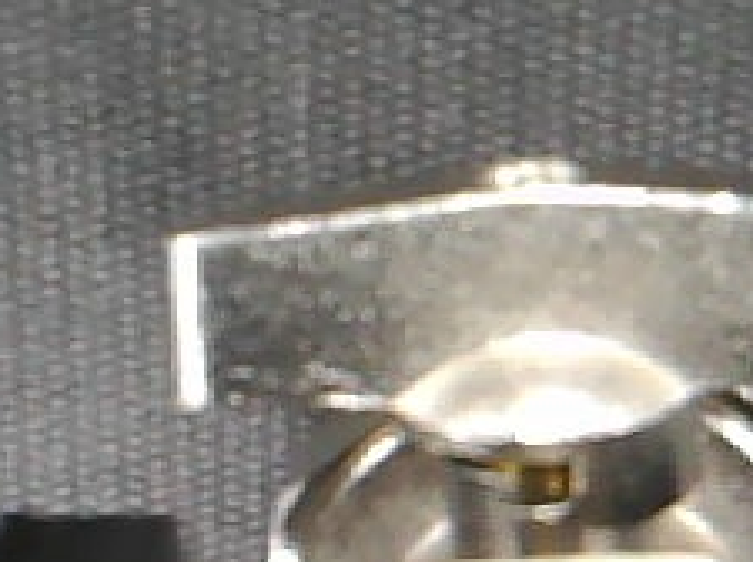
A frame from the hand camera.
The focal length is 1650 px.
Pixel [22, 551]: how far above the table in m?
0.060
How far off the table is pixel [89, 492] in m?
0.000
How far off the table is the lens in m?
0.149
